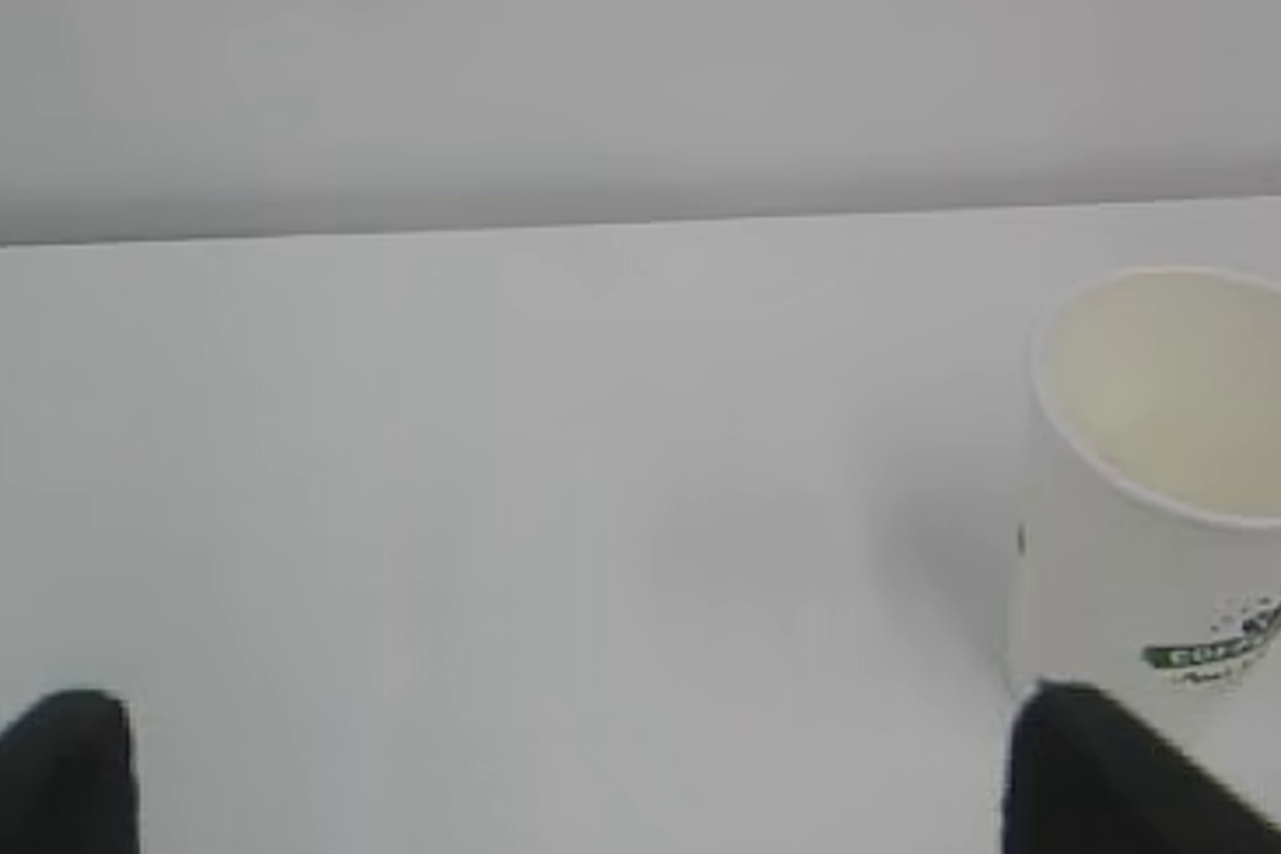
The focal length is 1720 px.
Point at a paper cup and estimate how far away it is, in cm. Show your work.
Location: (1219, 421)
Edges: (1191, 704), (1227, 275)
Size in pixels = sqrt((1227 - 1191)^2 + (704 - 275)^2) = 431 px
True size ≈ 10.9 cm
Depth = focal length * true size / size in pixels = 1720 * 10.9 / 431 = 43.5 cm
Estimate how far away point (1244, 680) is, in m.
0.448
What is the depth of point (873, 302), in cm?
60.7
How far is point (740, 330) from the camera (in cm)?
59.8
